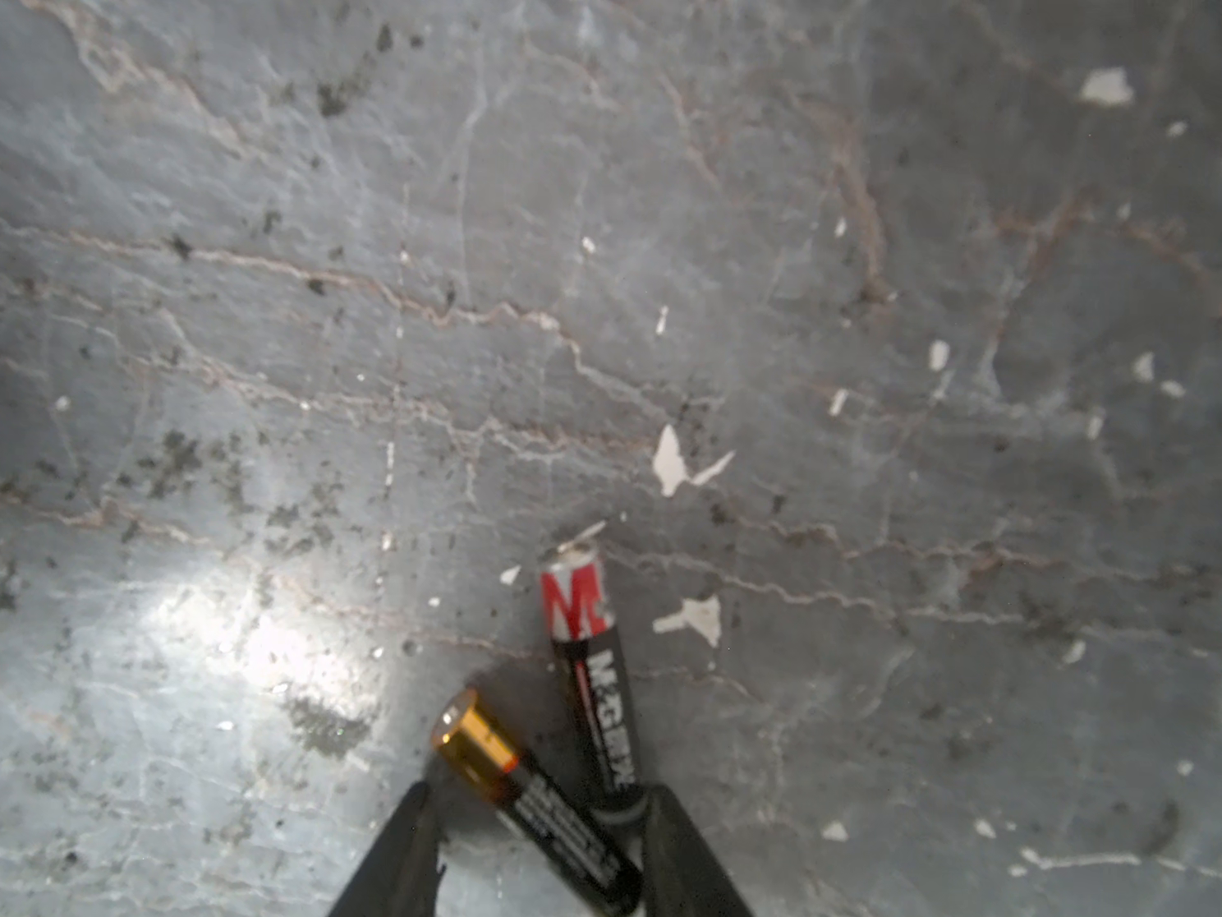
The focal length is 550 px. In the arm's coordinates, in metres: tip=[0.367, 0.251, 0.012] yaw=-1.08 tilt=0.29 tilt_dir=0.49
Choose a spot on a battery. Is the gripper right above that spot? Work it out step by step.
Battery: pixel (500, 768)
Where the gripper would land: (536, 809)
Error right in the image ≈ -0.006 m
Error up in the image ≈ 0.011 m
Image right, in the arm's axes = (cos(yaw), sin(yaw)) = (cos(-1.08), sin(-1.08)) = (0.471, -0.882)
Image up, in the arm's axes = (-sin(yaw), cos(yaw)) = (0.882, 0.471)
Move = error right × image right + error up × image up = -0.006 × (0.471, -0.882) + 0.011 × (0.882, 0.471) = (0.007, 0.010) m
Target = tip + move = (0.367, 0.251) + (0.007, 0.010) = (0.374, 0.261) m
Length of the move = √(0.007² + 0.010²) = 0.012 m
Lined up (within 0.02 m)? 0.012 < 0.02, so yes
